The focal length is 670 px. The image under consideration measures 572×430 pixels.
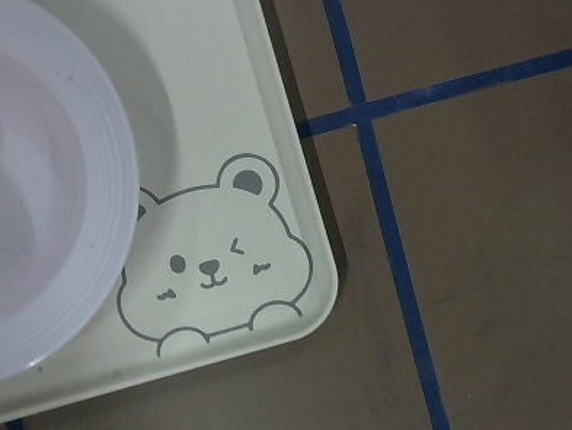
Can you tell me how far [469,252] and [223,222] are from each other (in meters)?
0.145

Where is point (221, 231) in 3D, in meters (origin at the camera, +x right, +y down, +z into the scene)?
(-0.037, 0.009, 0.398)

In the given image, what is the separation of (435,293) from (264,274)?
102mm

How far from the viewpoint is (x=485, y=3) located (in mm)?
388

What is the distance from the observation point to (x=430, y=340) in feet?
1.274

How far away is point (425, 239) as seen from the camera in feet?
1.278

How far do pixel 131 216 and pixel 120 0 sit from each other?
124 mm

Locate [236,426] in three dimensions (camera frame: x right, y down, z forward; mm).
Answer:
(-29, 125, 397)

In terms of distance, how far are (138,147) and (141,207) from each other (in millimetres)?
35

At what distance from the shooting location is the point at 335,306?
0.393m

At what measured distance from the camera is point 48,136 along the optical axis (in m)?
0.407

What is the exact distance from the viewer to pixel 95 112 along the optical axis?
40.4 centimetres

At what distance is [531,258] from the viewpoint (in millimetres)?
384

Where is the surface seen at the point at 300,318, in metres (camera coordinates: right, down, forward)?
(0.009, 0.061, 0.393)

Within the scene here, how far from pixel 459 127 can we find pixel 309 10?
110 mm

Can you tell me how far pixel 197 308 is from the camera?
398mm

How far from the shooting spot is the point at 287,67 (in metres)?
0.397

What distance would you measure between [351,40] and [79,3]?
15.7 cm
